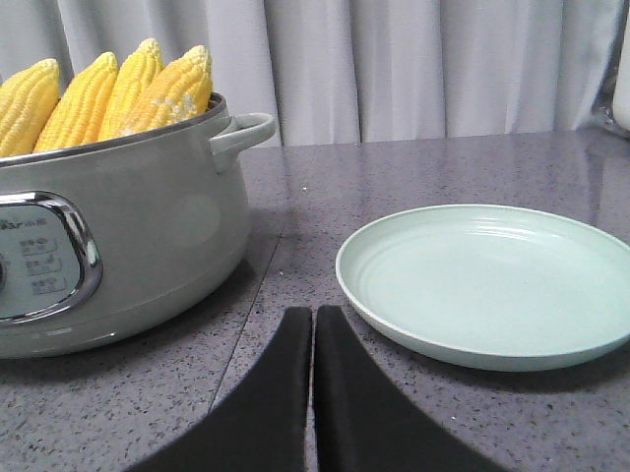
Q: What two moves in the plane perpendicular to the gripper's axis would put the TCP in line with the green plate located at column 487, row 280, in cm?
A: 12.4 centimeters right / 9.3 centimeters down
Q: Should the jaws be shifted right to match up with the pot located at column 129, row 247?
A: No
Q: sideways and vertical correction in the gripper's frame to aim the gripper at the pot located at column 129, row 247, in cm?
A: 10.4 centimeters left / 4.4 centimeters down
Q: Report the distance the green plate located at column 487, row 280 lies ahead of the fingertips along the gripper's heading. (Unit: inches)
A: Roughly 8.1 inches
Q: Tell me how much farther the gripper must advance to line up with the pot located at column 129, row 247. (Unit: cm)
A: Roughly 15.7 centimeters
